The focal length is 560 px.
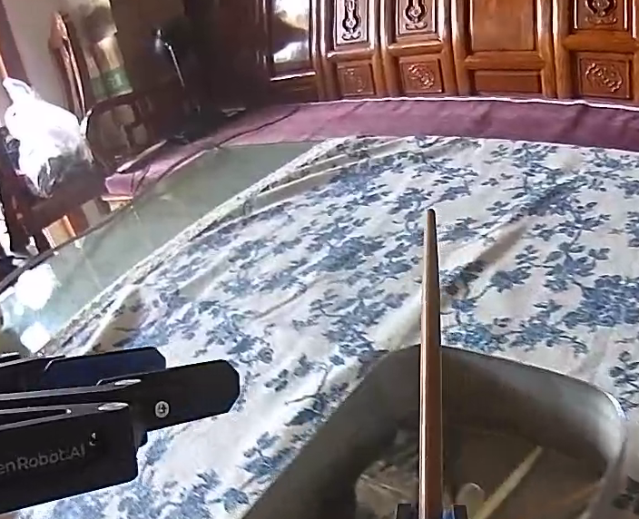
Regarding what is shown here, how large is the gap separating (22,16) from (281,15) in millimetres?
1066

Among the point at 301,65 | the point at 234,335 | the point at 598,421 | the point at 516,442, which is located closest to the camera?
the point at 598,421

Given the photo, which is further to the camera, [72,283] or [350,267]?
[72,283]

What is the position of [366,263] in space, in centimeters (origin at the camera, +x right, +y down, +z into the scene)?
(3.9, 0.3, 46.5)

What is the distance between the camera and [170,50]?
65.56 inches

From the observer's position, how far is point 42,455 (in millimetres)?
111

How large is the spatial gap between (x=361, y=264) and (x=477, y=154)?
9.61 inches

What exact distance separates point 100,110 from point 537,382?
5.640 ft

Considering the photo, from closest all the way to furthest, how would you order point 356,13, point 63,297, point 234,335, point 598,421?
point 598,421, point 234,335, point 63,297, point 356,13

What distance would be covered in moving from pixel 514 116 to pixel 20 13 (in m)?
1.892

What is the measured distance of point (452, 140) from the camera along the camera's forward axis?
2.205 feet

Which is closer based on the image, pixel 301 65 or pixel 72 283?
pixel 72 283

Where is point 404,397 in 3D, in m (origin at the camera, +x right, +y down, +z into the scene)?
(0.042, 0.069, 0.270)

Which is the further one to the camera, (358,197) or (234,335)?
(358,197)

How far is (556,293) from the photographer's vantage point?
0.358 meters

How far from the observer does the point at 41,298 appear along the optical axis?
67.4cm

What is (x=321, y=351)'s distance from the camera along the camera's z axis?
0.374 metres

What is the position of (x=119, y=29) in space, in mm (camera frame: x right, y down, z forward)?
(-703, -809, 1726)

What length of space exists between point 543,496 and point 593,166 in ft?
1.337

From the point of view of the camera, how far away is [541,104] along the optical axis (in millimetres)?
1102

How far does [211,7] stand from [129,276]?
1624mm

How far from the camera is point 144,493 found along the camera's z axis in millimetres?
311

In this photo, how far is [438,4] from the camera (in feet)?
4.325
